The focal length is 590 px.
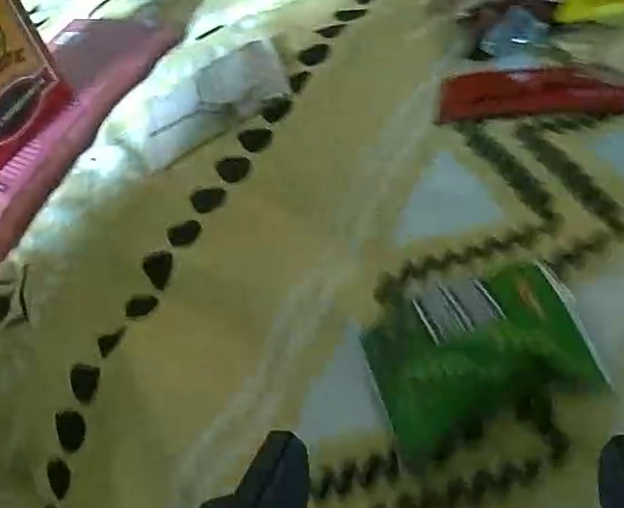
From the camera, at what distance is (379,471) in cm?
14.3

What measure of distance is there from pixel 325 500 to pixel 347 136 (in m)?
0.140

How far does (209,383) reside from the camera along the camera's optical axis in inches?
7.22

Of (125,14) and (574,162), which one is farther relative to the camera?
(125,14)

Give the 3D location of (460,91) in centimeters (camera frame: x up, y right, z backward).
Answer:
(6.5, 5.6, -22.1)

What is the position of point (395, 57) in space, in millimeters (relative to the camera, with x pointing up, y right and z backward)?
(87, 34, -250)

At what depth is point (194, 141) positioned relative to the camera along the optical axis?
27.0cm

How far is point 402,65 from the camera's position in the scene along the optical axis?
24.6 centimetres

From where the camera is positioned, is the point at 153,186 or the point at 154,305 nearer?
the point at 154,305

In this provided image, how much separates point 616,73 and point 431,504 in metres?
0.163

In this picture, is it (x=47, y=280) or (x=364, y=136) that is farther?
(x=47, y=280)

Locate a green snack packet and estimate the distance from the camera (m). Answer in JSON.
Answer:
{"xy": [482, 352], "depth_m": 0.126}

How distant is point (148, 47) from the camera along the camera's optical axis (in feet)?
1.108

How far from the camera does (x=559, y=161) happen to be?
182 millimetres

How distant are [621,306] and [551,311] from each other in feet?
0.081

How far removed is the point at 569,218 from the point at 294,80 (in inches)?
5.91

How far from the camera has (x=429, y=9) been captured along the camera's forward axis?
0.869 feet

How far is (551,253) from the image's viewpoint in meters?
0.162
